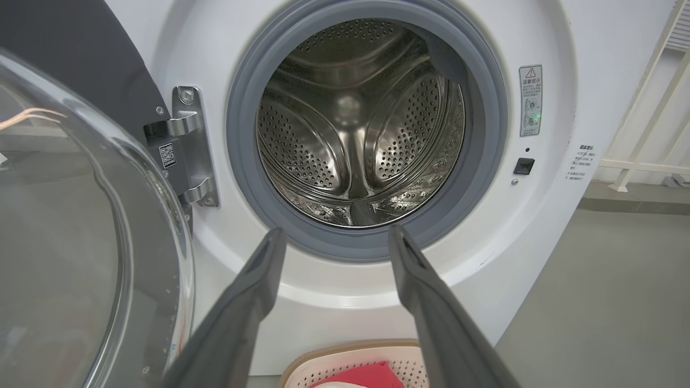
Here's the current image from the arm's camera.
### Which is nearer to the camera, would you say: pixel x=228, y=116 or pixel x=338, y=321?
Pixel x=228, y=116.

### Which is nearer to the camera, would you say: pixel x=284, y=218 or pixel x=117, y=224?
Pixel x=117, y=224.

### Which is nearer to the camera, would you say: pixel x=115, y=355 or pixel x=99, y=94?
Pixel x=99, y=94.

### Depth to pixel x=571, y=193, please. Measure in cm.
33.3 cm.

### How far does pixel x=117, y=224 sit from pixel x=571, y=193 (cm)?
48.1 cm.

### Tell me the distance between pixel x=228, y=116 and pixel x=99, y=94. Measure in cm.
11.6 cm.

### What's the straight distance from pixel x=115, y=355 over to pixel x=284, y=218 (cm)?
20.7 cm.

